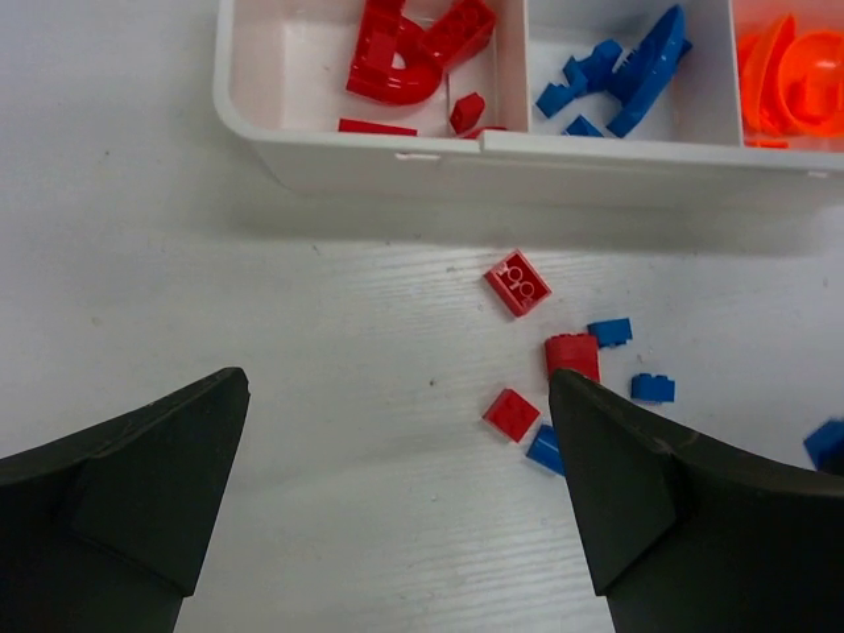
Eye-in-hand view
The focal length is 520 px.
Operator: Compared with the left side of the image, does the right side show more or less of the small blue lego near (649, 388)?
Robot: More
Operator: Left or right: which direction should I push the small blue lego near (649, 388) to widen its gap from the photo's centre line?
Robot: Right
